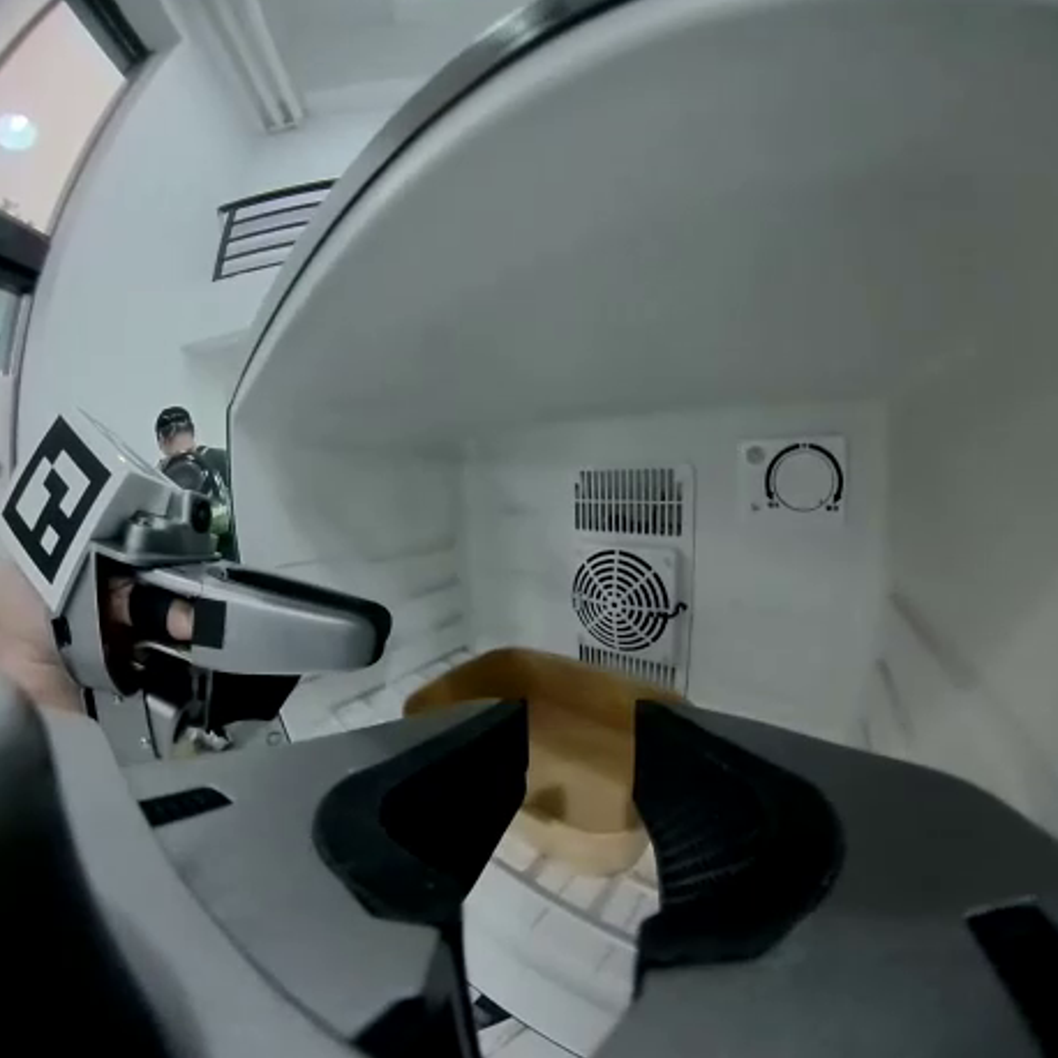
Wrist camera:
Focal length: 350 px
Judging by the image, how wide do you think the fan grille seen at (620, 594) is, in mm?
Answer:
77
